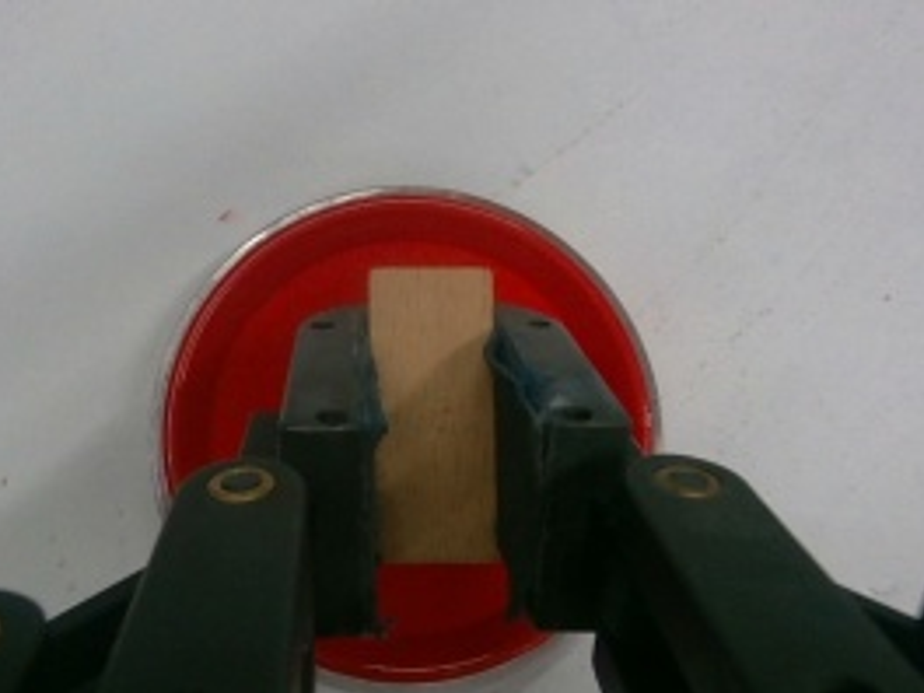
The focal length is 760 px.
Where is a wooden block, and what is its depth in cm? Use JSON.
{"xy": [428, 302], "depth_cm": 10.0}
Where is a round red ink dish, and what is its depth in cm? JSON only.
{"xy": [295, 274], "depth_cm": 12.2}
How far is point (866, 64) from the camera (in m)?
0.141
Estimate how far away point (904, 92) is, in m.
0.140
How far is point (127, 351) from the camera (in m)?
0.133
